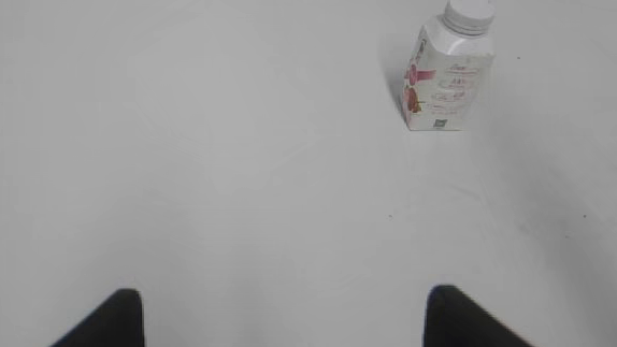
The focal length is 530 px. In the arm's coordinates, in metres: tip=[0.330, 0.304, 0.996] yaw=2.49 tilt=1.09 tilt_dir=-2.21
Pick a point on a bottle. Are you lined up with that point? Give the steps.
Bottle: at (446, 82)
Where the gripper would land if lowered vertically: below the image
Error right in the image ≈ 0.144 m
Error up in the image ≈ 0.314 m
Image right, in the arm's axes = (cos(yaw), sin(yaw)) = (cos(2.49), sin(2.49)) = (-0.795, 0.606)
Image up, in the arm's axes = (-sin(yaw), cos(yaw)) = (-0.606, -0.795)
Move = error right · image right + error up · image up = 0.144 · (-0.795, 0.606) + 0.314 · (-0.606, -0.795) = (-0.305, -0.162) m
New position = tip + move = (0.330, 0.304) + (-0.305, -0.162) = (0.025, 0.142) m
Length of the move = √((-0.305)² + (-0.162)²) = 0.345 m
Lined up (within 0.02 m)? 0.345 ≥ 0.02, so no
